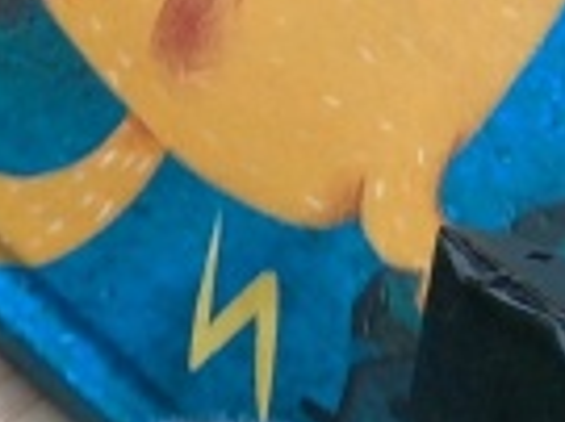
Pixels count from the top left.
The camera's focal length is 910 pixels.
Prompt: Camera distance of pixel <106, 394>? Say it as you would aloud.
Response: Five inches

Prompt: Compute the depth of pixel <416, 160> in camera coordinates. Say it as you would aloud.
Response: Five inches

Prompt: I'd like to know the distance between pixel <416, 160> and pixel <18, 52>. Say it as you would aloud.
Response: Two inches

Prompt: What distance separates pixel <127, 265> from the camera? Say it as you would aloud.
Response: Five inches

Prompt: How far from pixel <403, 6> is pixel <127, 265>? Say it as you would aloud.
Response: Two inches

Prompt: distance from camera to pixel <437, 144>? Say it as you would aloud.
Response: Five inches

